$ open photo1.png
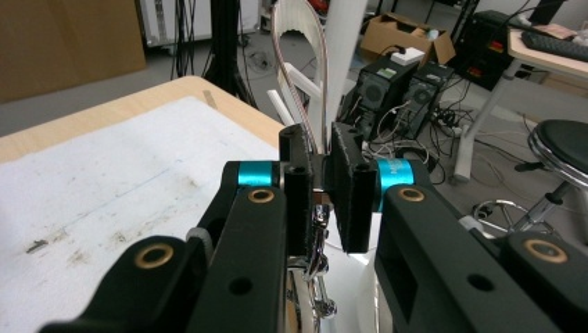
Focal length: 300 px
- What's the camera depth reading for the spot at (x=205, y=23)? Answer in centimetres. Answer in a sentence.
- The distance between the lens and the spot at (x=205, y=23) is 218.6 cm.
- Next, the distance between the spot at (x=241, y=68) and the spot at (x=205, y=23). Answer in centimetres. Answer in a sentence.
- The Euclidean distance from the spot at (x=241, y=68) to the spot at (x=205, y=23) measures 43.3 cm.
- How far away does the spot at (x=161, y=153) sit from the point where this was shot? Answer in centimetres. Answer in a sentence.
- The distance between the lens and the spot at (x=161, y=153) is 41.3 cm.
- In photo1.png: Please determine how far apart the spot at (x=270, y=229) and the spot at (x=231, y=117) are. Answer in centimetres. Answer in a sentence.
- Measured point to point, the spot at (x=270, y=229) and the spot at (x=231, y=117) are 48.6 cm apart.
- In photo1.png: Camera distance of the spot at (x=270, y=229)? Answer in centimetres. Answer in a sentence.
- Looking through the camera, the spot at (x=270, y=229) is about 6.4 cm away.
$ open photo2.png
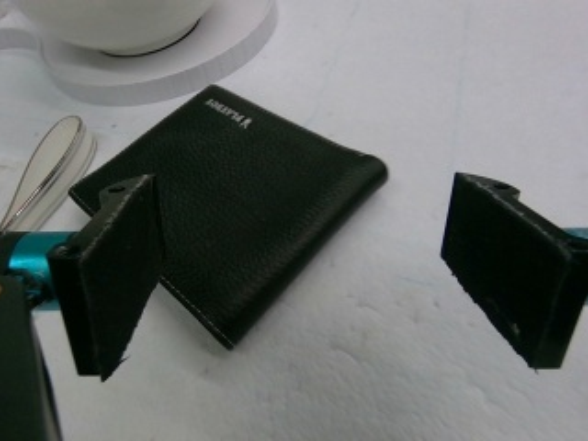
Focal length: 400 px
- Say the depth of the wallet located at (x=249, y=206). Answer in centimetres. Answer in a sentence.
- The scene depth at the wallet located at (x=249, y=206) is 16.2 cm.
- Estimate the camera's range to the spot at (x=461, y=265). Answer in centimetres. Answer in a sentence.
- The z-distance from the camera to the spot at (x=461, y=265) is 10.3 cm.
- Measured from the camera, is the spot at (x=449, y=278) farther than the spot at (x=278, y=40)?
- nope
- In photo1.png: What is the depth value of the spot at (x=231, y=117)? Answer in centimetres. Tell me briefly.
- The depth of the spot at (x=231, y=117) is 52.9 cm.
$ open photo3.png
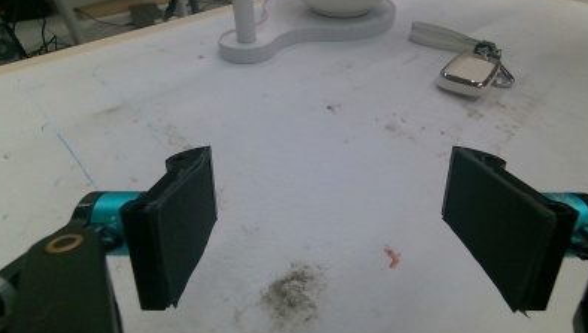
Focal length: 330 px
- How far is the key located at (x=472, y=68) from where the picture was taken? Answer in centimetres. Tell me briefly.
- The key located at (x=472, y=68) sits 29.3 cm from the camera.
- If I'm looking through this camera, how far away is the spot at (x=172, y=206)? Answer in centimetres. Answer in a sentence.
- The spot at (x=172, y=206) has a depth from the camera of 7.6 cm.
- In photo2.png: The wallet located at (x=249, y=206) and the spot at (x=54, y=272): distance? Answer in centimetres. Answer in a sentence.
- The wallet located at (x=249, y=206) and the spot at (x=54, y=272) are 9.9 cm apart.
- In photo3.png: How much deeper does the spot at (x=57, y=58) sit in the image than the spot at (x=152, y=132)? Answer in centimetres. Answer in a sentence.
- The spot at (x=57, y=58) sits deeper in the scene than the spot at (x=152, y=132), by 8.9 cm.
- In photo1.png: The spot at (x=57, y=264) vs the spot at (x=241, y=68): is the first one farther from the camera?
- nope
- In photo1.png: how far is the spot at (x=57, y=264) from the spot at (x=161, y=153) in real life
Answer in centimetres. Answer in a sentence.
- In the real scene, the spot at (x=161, y=153) and the spot at (x=57, y=264) are separated by 17.7 cm, point to point.
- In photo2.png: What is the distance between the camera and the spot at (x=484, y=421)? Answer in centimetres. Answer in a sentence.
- The camera sees the spot at (x=484, y=421) at a depth of 12.4 cm.
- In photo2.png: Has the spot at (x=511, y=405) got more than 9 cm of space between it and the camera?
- yep
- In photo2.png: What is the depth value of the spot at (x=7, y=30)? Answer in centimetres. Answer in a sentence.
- The picture puts the spot at (x=7, y=30) at a depth of 28.7 cm.
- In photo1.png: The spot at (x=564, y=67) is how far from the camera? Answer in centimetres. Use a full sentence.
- The distance between the camera and the spot at (x=564, y=67) comes out to 101.0 cm.
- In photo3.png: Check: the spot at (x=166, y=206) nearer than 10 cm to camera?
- yep
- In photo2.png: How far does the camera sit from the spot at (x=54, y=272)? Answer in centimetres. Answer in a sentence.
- Seen from the camera, the spot at (x=54, y=272) lies at a depth of 6.8 cm.
